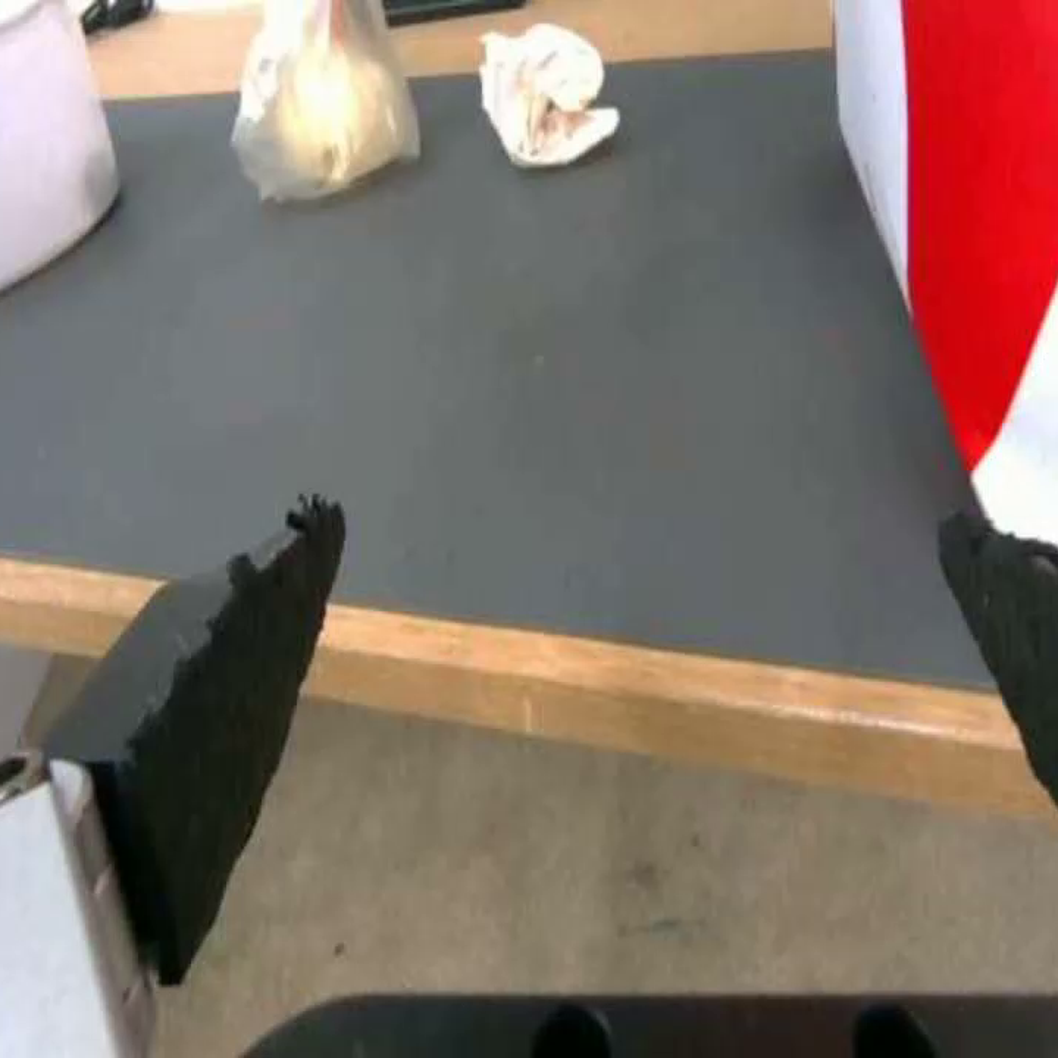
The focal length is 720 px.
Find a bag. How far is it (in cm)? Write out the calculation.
Location: (326, 115)
Opposite edges: (240, 99), (410, 99)
Apparent size = 410 - 240 = 170 px
Real size ≈ 9.4 cm
Distance from the camera = focal length * real size / apparent size = 720 * 9.4 / 170 = 39.8 cm
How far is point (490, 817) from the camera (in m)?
1.033
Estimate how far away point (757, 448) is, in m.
0.248
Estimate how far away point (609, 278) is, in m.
0.326
